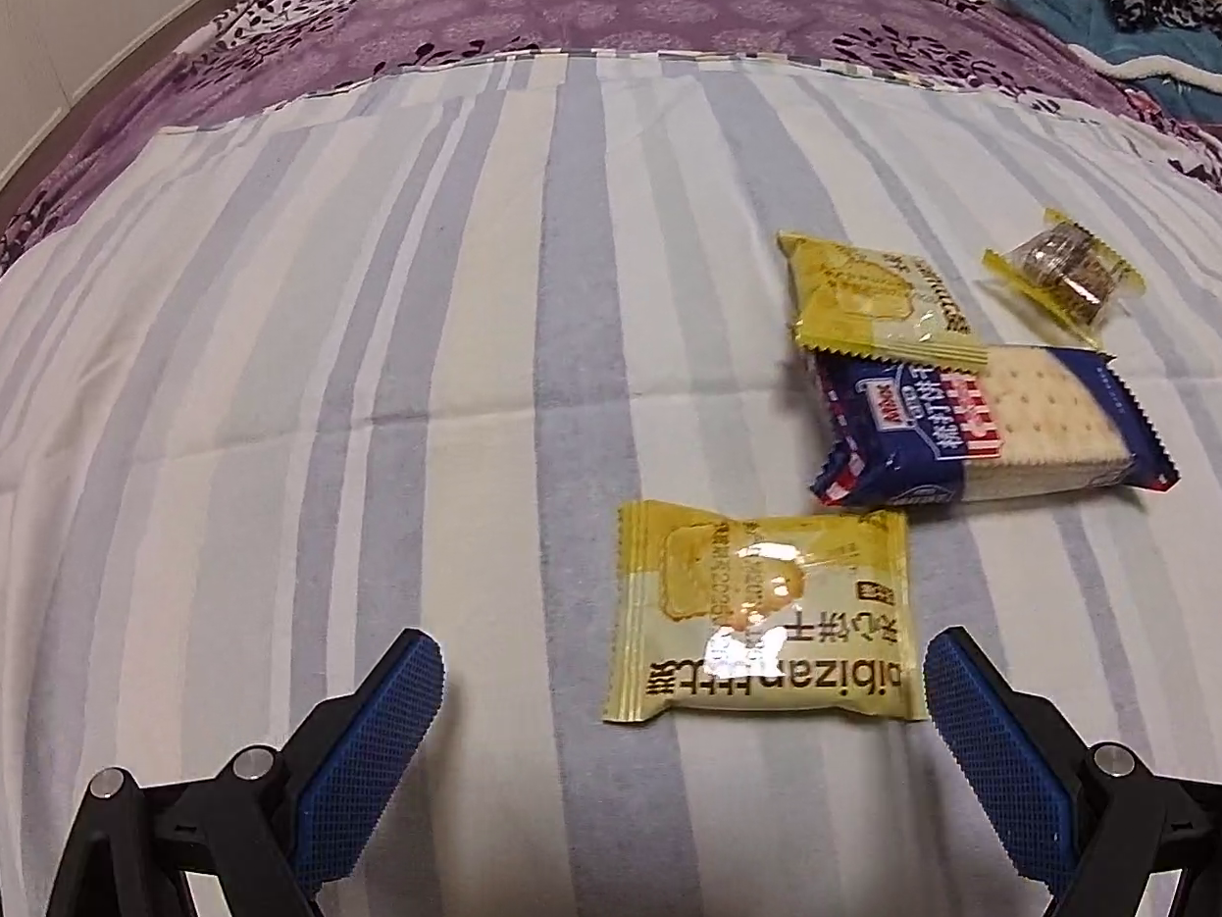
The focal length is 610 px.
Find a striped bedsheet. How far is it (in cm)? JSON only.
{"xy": [360, 357], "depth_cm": 17.6}
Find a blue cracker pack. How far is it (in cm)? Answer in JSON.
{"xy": [1041, 420], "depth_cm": 14.8}
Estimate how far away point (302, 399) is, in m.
0.17
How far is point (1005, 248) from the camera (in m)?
0.22
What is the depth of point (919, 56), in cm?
55.7
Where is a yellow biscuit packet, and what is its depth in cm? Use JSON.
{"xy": [736, 614], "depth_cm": 13.2}
